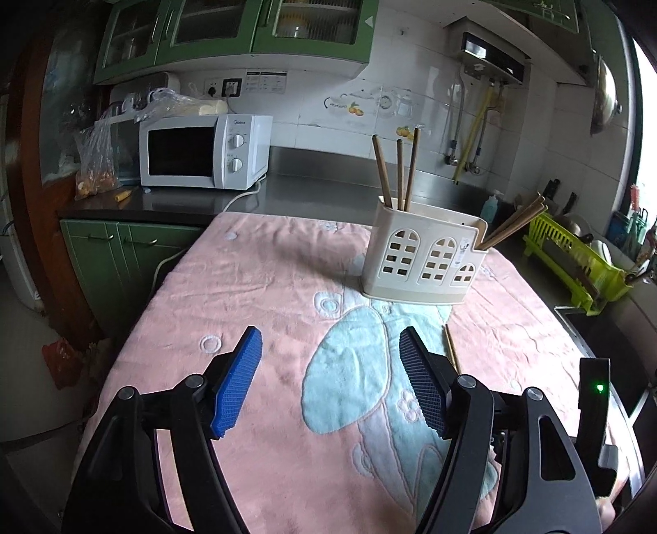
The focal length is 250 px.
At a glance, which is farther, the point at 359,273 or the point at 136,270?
the point at 136,270

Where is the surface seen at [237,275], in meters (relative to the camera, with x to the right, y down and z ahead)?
(-0.145, 0.015, 0.372)

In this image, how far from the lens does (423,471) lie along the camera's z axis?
0.548 feet

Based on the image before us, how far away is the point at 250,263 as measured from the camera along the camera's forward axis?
407mm

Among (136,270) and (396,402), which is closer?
(396,402)

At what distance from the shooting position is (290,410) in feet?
0.693

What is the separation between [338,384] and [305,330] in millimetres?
81

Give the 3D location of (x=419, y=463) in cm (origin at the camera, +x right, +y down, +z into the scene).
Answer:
(8.4, 18.8, 17.5)

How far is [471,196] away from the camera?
44.08 inches

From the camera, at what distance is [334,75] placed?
83.4cm

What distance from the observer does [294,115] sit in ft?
3.031

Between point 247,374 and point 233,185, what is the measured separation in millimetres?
739

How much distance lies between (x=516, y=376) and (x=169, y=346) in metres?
0.460

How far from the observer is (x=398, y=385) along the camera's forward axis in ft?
0.835

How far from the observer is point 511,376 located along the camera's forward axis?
269 millimetres

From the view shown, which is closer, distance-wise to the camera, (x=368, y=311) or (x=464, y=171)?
(x=368, y=311)

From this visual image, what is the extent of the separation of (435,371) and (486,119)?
132.0cm

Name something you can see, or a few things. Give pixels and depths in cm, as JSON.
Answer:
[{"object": "pink towel", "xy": [255, 288], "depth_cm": 35.5}, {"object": "white utensil holder", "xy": [425, 257], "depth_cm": 34.3}]
